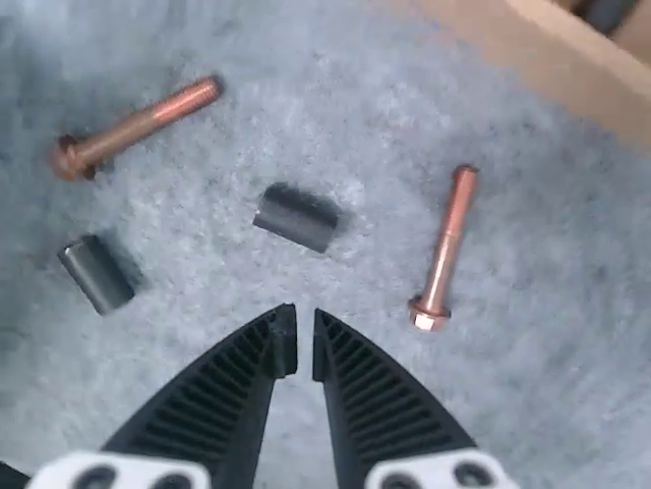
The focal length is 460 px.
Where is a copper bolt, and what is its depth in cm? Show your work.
Position in the image: (73, 158)
Edges: (53, 167), (216, 98)
Span in the image = √((216 − 53)² + (167 − 98)²) = 177 px
True span ≈ 7.0 cm
Depth = focal length × true span / span in the image = 460 × 7.0 / 177 = 18.2 cm
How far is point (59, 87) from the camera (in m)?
0.19
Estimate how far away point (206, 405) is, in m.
0.09
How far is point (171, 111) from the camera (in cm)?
18.4
